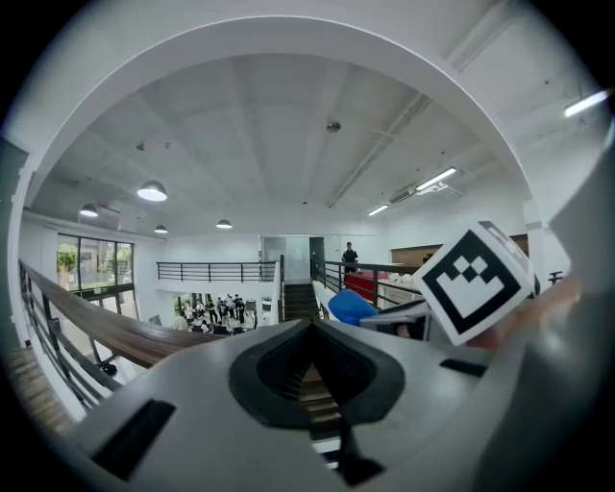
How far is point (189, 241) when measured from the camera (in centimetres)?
555.8

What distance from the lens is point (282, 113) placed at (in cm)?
205.2

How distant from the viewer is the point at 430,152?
2.407 m

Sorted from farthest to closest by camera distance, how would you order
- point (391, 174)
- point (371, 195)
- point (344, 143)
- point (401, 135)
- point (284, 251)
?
point (284, 251) → point (371, 195) → point (391, 174) → point (344, 143) → point (401, 135)

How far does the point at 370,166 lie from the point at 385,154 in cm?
60.9

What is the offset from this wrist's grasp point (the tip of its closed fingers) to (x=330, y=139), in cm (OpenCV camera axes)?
(42.3, -241.1, 262.8)

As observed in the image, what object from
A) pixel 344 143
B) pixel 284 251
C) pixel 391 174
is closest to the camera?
pixel 344 143

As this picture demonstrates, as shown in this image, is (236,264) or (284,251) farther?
(284,251)

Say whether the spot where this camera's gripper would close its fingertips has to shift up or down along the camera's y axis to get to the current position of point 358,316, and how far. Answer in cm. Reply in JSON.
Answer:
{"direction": "down", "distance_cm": 5.4}

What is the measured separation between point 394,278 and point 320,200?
4.899m

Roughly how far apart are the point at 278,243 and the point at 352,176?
532.7 cm

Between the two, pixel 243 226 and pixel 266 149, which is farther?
pixel 243 226

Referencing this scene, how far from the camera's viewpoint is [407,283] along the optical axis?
67.67 inches

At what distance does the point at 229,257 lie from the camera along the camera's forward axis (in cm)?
594.6

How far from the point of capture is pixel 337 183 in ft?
15.244

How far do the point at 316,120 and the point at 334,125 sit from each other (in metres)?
0.987

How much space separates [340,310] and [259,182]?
5102 mm

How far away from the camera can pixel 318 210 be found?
21.125ft

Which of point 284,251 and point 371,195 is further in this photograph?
point 284,251

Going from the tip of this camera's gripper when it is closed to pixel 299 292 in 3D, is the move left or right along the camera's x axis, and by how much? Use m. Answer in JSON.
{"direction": "left", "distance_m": 0.453}

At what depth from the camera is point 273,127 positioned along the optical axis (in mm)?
2361

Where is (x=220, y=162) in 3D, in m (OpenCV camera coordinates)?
(-2.379, -2.235, 3.158)

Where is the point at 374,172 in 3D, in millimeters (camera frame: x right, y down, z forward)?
(1813, -2125, 3658)

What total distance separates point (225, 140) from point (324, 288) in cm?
483.4

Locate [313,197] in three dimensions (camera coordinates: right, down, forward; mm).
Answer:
(138, -2062, 5820)

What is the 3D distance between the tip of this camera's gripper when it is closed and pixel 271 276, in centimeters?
639.8

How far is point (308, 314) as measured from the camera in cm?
478.7
